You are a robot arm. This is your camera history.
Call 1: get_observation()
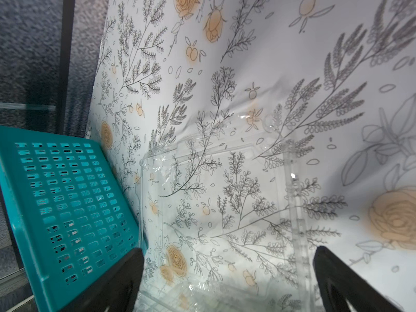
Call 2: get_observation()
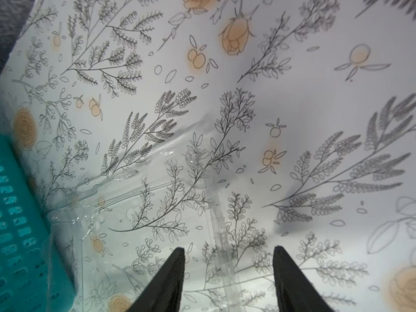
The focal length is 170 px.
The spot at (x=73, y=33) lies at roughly 16 cm from the camera.
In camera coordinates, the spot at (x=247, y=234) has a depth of 11 cm.
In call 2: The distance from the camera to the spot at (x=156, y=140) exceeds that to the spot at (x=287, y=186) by 4 cm.
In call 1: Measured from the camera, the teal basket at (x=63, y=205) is 22 cm away.
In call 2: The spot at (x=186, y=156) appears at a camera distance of 13 cm.
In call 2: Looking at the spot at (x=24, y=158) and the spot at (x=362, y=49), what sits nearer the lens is the spot at (x=362, y=49).
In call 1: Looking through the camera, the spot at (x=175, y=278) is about 23 cm away.
